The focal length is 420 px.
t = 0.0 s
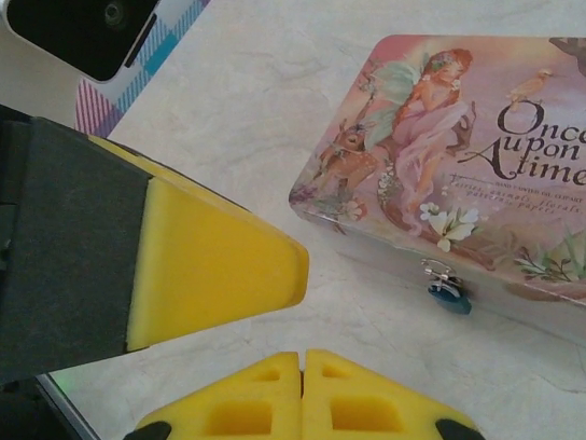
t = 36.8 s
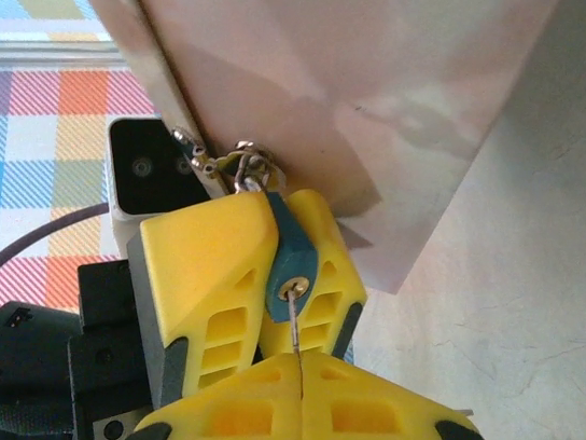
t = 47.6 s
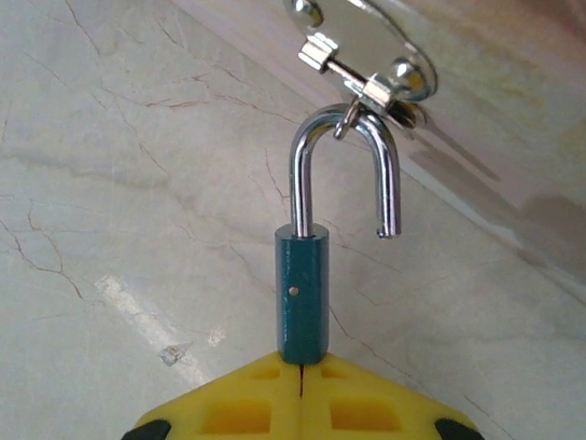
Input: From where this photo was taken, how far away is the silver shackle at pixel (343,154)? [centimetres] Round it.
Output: 13 centimetres.
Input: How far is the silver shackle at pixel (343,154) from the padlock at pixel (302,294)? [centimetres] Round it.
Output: 6 centimetres.
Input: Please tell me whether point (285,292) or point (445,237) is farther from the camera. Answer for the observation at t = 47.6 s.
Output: Point (445,237).
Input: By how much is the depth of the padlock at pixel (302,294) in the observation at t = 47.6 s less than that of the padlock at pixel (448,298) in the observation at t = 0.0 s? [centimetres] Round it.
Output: 20 centimetres.
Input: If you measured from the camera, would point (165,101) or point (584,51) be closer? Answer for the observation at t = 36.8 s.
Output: Point (165,101).
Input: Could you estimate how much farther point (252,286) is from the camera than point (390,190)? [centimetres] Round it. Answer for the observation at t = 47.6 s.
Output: 5 centimetres.
